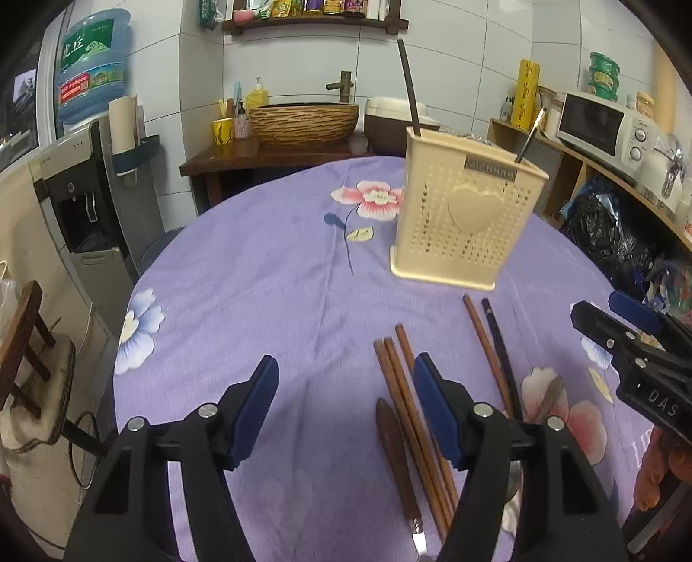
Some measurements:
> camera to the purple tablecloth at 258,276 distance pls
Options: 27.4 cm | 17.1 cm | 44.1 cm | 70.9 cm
27.4 cm
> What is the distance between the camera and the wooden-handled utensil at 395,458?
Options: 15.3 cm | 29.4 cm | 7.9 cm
15.3 cm
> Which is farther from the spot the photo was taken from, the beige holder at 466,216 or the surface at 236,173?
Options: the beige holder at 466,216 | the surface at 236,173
the surface at 236,173
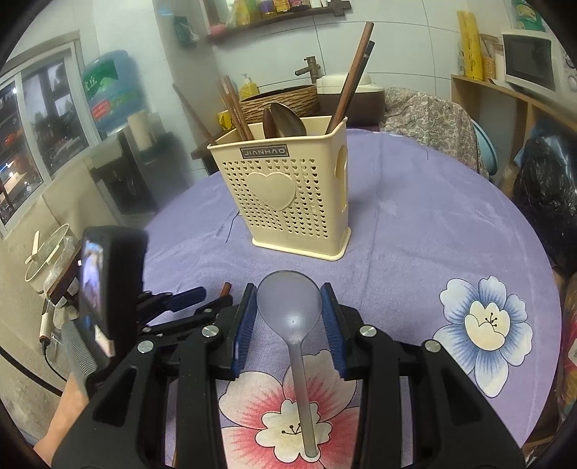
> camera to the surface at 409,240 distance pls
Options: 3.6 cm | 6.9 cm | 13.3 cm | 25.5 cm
25.5 cm
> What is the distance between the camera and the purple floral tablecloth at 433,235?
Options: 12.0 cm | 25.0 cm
25.0 cm
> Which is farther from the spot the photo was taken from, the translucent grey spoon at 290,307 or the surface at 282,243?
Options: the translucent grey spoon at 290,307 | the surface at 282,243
the surface at 282,243
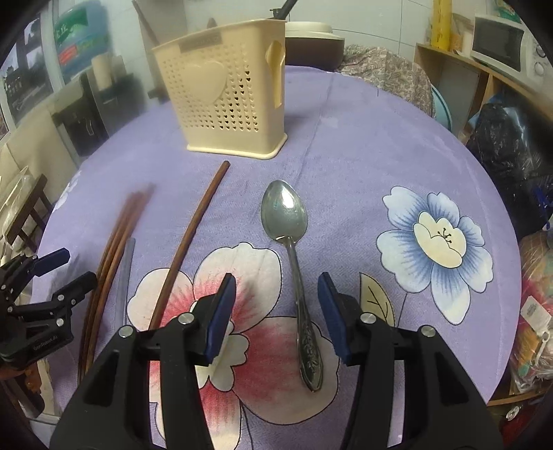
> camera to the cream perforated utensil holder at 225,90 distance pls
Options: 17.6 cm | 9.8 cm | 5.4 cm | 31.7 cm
17.6 cm
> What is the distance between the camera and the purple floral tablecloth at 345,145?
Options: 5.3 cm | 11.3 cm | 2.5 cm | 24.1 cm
24.1 cm
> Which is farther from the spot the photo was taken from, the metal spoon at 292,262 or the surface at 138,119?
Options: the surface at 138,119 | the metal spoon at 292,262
the surface at 138,119
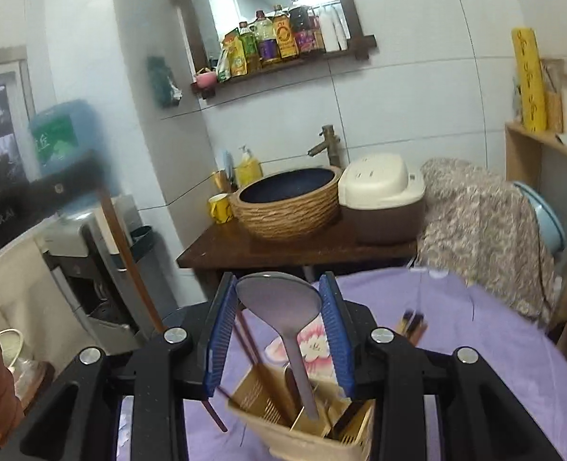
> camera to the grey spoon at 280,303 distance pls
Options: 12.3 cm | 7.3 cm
12.3 cm
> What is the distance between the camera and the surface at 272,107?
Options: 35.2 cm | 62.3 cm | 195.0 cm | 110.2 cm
110.2 cm
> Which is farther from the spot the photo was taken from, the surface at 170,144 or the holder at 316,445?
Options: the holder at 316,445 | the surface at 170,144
the surface at 170,144
